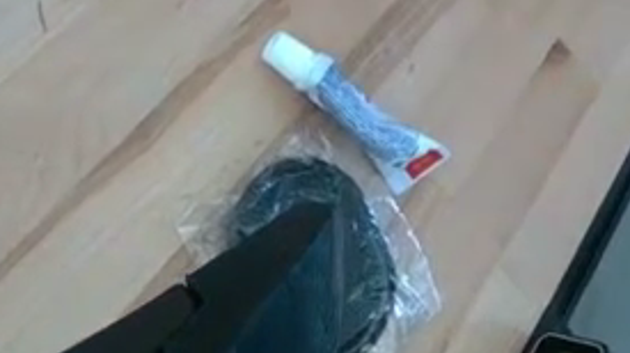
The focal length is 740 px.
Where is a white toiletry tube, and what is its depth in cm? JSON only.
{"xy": [406, 154], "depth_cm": 35.2}
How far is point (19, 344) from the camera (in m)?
0.268
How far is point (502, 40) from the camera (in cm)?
43.3
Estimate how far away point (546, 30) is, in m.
0.455
